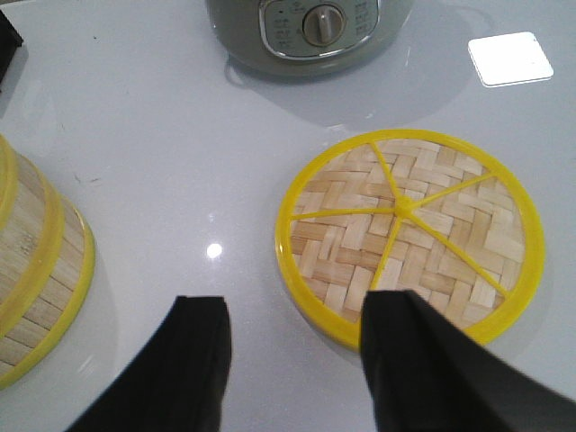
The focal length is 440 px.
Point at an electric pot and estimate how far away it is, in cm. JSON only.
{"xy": [276, 36], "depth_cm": 45.2}
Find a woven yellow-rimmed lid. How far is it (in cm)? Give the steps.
Location: (402, 209)
Endpoints: (276, 243), (542, 232)
Apparent span = √((542 - 276)² + (243 - 232)²) = 266 px
True span ≈ 21.6 cm
Depth = focal length × true span / apparent span = 440 × 21.6 / 266 = 35.7 cm
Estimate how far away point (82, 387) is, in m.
0.36
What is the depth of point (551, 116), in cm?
44.9
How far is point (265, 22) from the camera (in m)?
0.44
